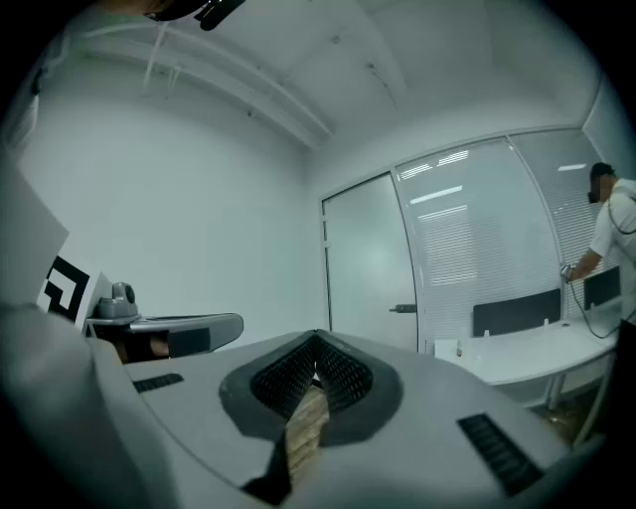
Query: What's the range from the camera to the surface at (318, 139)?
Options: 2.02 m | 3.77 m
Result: 2.02 m
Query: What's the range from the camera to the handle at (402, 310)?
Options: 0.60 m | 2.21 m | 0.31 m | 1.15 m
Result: 1.15 m
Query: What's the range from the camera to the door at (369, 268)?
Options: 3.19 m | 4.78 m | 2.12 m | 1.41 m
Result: 1.41 m
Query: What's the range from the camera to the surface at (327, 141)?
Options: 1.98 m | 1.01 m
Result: 1.98 m
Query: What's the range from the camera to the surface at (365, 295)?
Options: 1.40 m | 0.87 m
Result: 1.40 m
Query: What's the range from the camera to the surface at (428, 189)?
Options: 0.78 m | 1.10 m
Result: 1.10 m
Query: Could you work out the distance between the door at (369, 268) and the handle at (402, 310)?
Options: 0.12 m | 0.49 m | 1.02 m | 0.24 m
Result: 0.49 m
